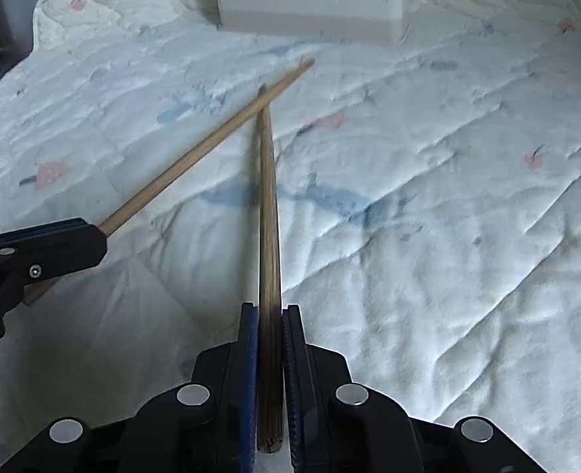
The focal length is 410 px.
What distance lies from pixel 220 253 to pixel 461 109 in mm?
179

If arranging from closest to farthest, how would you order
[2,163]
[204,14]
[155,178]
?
[155,178] → [2,163] → [204,14]

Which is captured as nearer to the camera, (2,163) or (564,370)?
(564,370)

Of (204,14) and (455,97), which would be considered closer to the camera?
(455,97)

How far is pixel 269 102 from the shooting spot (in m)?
0.25

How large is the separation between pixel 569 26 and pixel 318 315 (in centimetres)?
47.5

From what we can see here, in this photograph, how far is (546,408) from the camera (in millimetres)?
110

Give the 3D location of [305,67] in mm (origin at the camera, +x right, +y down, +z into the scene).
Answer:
(12, -128, 293)

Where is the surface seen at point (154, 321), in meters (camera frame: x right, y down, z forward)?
(-0.053, 0.034, 0.151)

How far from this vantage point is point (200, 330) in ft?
0.48

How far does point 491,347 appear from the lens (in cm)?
13.1

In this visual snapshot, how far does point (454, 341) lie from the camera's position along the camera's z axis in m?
0.14

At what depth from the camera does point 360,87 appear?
0.868ft

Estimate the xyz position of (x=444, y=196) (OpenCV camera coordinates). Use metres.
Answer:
(0.074, -0.018, 0.185)

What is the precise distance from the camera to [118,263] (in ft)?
0.56

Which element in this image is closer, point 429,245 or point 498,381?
point 498,381

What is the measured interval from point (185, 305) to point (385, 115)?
163mm

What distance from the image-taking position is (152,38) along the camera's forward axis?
388 mm

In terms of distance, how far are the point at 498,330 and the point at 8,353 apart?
0.649 feet

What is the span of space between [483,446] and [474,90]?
0.26m

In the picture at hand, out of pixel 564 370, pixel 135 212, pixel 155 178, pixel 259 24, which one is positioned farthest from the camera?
pixel 259 24

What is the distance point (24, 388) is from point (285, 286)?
115 mm

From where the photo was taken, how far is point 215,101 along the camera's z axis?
0.875 ft
